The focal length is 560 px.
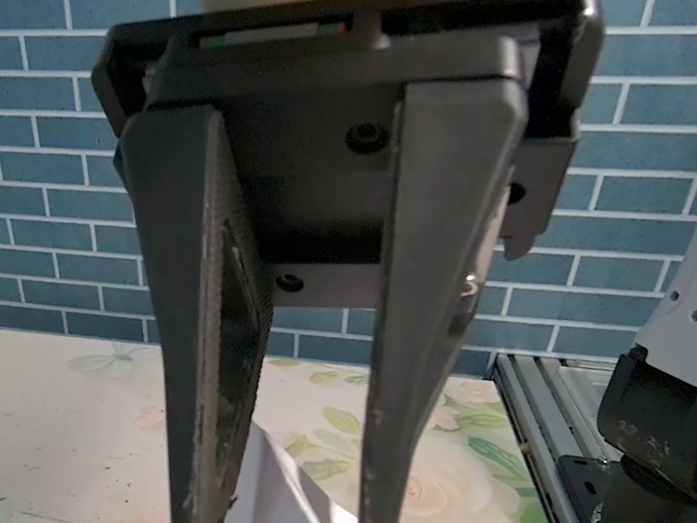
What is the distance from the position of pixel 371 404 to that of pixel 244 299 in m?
0.047

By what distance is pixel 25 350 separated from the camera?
638 millimetres

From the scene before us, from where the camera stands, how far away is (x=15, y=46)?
2.140ft

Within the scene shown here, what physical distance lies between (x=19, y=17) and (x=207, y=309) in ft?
2.314

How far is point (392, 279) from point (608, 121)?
641mm

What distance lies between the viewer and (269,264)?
0.145 meters

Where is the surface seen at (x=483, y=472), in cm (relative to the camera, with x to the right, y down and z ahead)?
(12.1, 18.5, 52.9)

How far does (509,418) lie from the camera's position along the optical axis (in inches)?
25.55

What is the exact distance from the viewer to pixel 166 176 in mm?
106

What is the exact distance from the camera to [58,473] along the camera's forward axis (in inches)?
17.58

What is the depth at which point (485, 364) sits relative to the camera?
0.756 metres

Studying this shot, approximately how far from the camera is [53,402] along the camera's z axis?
0.543 meters

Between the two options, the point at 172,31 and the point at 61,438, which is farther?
the point at 61,438

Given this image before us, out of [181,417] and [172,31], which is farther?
[172,31]

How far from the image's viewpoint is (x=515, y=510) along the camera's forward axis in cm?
48.6

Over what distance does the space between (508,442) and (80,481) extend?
1.350ft

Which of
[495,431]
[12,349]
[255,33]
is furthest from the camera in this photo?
[12,349]

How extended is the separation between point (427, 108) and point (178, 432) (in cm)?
6.8

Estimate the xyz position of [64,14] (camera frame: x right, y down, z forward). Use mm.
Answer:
(-326, -259, 643)

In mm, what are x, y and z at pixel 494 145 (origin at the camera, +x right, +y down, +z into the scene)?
(22, -16, 103)

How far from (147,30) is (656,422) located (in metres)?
0.392

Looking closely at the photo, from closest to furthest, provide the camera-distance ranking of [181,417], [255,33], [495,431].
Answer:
[181,417], [255,33], [495,431]
